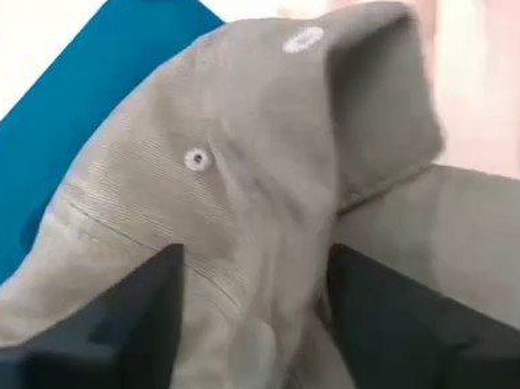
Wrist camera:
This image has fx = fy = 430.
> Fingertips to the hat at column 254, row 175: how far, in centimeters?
~2.8 cm
